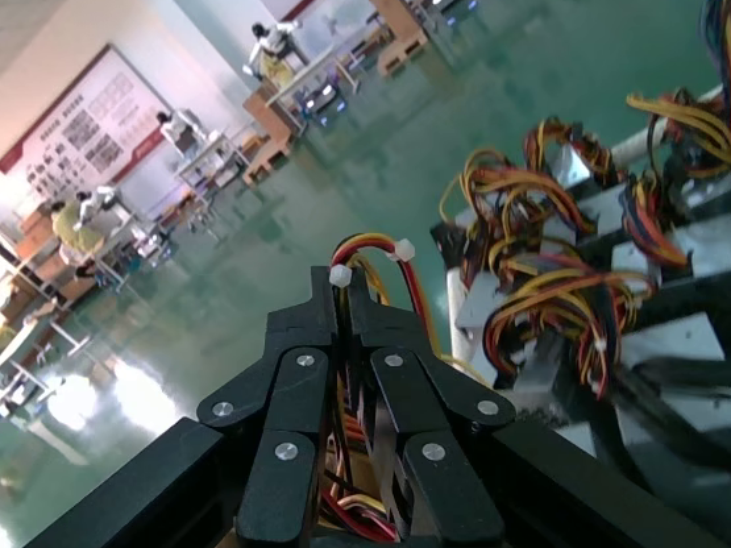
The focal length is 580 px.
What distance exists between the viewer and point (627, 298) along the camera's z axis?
1.274 ft

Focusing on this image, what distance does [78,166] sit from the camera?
7791mm

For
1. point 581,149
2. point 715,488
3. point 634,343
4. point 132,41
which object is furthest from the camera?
point 132,41

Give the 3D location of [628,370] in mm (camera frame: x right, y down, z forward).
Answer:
(161, 60, 374)

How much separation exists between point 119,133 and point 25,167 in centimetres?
149.9

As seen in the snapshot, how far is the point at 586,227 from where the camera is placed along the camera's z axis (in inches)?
20.47

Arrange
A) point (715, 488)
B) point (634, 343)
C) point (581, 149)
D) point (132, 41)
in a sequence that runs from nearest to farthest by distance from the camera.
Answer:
point (715, 488) → point (634, 343) → point (581, 149) → point (132, 41)

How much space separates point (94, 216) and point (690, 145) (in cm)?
835.8

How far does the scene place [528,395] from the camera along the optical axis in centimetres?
42.3

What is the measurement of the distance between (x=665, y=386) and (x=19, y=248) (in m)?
9.417

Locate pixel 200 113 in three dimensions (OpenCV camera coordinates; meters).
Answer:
(-2.257, -2.187, 7.657)

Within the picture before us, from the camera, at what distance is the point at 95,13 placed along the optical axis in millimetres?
7198

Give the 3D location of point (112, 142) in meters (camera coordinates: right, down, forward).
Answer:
(-3.552, -1.843, 7.718)

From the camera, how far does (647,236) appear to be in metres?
0.440

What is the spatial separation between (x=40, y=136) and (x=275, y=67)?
3.551 meters

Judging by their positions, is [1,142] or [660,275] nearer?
[660,275]

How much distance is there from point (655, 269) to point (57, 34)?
28.417ft

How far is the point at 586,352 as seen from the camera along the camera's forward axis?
0.400 metres

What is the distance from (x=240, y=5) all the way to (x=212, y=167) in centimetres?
212.4

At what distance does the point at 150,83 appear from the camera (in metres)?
7.497

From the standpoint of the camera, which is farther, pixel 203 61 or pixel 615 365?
pixel 203 61

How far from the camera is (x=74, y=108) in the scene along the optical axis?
753.9cm
